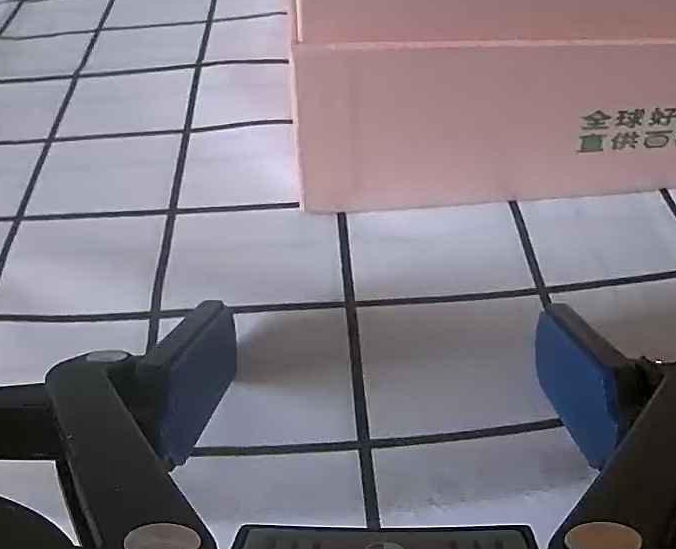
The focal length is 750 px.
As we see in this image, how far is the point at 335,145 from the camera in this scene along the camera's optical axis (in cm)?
19.1

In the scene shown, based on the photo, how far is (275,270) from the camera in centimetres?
19.0

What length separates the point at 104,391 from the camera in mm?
94

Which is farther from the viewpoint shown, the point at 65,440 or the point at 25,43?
the point at 25,43

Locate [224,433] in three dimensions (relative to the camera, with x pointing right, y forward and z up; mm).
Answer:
(-24, 158, -35)

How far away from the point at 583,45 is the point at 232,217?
4.10 inches

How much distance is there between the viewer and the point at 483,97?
184mm

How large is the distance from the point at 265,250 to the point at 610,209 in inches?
3.82

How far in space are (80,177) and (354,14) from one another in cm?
10.2

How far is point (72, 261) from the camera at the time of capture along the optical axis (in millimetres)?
193

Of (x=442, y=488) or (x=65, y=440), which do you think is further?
(x=442, y=488)

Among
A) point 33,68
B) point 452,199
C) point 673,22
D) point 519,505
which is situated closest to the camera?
point 519,505

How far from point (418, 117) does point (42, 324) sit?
0.360 feet

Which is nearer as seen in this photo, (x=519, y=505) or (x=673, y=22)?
(x=519, y=505)

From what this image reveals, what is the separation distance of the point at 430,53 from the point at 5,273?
12.7 centimetres

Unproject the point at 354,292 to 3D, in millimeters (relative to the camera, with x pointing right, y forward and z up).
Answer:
(4, 184, -4)

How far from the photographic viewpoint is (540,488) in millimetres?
145

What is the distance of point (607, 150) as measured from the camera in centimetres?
19.7

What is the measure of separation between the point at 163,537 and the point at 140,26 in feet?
0.847

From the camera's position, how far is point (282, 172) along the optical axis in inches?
8.55

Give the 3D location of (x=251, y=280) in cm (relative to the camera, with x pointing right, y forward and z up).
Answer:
(-2.2, 18.8, -0.2)

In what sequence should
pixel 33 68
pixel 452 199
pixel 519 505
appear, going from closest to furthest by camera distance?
pixel 519 505
pixel 452 199
pixel 33 68

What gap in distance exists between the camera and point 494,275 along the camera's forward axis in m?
0.186
